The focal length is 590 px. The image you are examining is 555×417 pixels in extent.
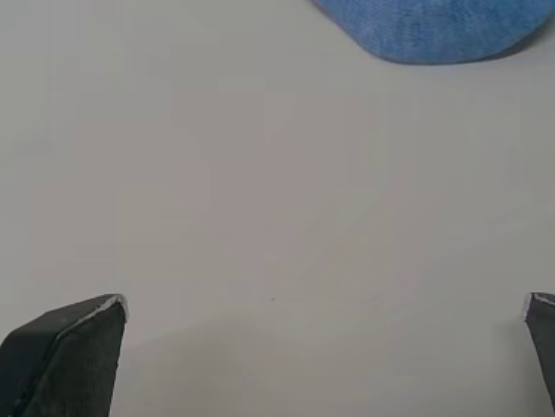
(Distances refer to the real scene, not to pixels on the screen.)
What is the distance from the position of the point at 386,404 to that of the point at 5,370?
0.217 ft

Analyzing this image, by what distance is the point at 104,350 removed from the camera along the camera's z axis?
0.283 feet

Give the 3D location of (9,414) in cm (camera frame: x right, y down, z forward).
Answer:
(-2.8, 2.1, 5.9)

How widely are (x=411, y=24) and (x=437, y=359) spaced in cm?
9.8

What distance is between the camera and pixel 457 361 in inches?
4.28

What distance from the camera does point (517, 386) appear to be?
10.3 centimetres

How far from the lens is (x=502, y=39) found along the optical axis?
16.6cm

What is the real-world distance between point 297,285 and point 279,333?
12 mm

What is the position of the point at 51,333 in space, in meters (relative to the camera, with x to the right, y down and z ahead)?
(-0.028, 0.016, 0.073)

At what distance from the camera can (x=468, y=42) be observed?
0.17 m

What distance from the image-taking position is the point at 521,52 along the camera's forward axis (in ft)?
0.54

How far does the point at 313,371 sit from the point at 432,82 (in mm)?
90

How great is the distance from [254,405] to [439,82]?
0.10 metres

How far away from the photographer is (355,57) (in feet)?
0.57

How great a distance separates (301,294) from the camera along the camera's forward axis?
0.12 m

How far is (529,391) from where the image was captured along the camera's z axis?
10.2 cm

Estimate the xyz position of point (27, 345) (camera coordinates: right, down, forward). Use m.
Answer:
(-0.030, 0.016, 0.070)
